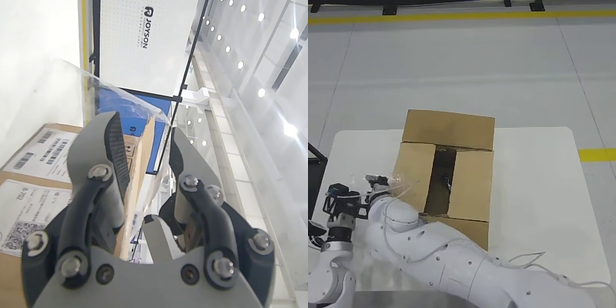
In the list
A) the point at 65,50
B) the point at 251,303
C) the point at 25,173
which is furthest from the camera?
the point at 65,50

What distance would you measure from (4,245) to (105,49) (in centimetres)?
234.2

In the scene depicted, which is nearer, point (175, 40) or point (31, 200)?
point (31, 200)

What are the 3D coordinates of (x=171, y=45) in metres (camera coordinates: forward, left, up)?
(2.041, -0.186, 1.160)

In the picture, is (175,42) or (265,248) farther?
(175,42)

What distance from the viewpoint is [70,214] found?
7.5 cm

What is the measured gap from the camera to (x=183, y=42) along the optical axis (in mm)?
2021

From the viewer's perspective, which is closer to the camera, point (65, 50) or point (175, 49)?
point (65, 50)

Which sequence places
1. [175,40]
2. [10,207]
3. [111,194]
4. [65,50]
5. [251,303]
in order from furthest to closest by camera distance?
[175,40], [65,50], [10,207], [111,194], [251,303]

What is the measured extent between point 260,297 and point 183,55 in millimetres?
2357

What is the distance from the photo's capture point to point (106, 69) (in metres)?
2.276

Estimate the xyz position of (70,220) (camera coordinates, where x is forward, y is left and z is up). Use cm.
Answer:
(7.4, 3.0, -2.4)

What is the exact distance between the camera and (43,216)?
0.197 meters

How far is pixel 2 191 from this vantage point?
0.210m

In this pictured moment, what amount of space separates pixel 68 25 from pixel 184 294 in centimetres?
40.8

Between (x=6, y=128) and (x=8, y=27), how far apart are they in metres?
0.114

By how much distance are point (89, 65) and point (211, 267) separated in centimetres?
257.8

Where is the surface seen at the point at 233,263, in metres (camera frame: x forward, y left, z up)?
(0.065, -0.024, -0.034)

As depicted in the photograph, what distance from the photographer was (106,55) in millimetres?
2157

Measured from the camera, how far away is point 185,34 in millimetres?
1963

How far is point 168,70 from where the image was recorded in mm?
2240

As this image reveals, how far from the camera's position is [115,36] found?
6.579 feet

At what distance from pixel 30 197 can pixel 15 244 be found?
50 mm
